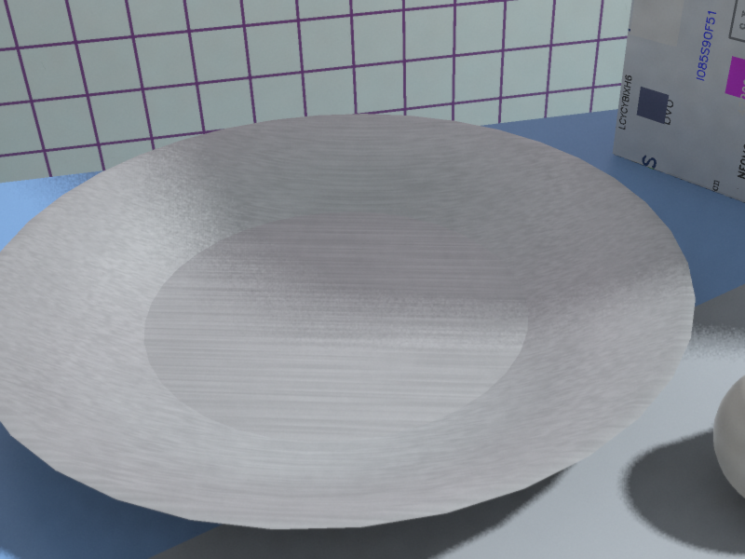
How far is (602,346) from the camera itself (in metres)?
0.24

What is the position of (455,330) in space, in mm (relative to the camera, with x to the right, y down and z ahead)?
(24, 15, 261)

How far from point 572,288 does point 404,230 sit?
0.214ft

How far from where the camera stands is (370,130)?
33.8cm

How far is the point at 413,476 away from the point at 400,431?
0.03m

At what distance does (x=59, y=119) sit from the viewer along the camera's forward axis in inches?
21.77

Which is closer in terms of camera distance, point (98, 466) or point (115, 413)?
point (98, 466)

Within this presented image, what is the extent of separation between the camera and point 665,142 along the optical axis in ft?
1.12

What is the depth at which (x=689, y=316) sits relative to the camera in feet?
0.77

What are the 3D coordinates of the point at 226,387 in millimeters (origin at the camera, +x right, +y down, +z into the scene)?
(-39, 29, 244)

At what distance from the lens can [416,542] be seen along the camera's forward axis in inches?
8.03

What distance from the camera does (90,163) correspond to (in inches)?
22.54

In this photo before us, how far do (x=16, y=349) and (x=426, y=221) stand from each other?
13.9 cm

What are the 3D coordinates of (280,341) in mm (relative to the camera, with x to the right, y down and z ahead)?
(-26, 18, 259)

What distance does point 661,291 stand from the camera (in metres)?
0.25

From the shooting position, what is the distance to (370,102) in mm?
589

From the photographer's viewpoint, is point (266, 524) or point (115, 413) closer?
point (266, 524)

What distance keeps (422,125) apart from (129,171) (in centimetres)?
10.6

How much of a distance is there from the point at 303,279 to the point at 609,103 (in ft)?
1.33

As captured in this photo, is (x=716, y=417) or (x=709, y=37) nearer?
(x=716, y=417)

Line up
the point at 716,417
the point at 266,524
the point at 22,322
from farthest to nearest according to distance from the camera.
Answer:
1. the point at 22,322
2. the point at 716,417
3. the point at 266,524

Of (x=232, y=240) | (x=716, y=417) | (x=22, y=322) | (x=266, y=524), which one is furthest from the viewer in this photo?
(x=232, y=240)

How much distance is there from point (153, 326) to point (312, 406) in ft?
0.20
